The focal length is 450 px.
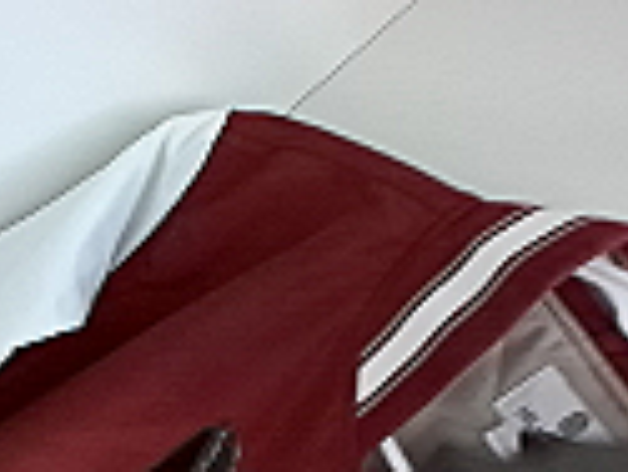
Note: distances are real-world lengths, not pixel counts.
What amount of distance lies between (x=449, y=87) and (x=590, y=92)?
3.16 inches

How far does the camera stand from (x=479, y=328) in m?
0.191

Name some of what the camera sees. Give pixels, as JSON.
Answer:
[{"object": "white sleeve", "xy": [62, 283]}, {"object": "white-striped collar band", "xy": [464, 303]}]

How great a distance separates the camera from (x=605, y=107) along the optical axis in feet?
0.889

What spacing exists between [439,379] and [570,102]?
192 mm

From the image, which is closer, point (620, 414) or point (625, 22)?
point (620, 414)

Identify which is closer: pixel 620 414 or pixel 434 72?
pixel 620 414

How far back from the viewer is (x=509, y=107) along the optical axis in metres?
0.290

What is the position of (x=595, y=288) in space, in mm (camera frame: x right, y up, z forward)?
(120, -23, 198)

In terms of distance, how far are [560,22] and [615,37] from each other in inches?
1.26

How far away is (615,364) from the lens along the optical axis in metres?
0.195

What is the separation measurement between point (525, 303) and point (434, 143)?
0.483ft

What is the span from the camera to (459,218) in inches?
8.36

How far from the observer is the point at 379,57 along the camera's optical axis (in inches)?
12.92

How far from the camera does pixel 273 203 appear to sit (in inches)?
9.77

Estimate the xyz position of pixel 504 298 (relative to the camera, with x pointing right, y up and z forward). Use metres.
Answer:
(0.078, -0.026, 0.188)

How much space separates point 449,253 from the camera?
0.683ft
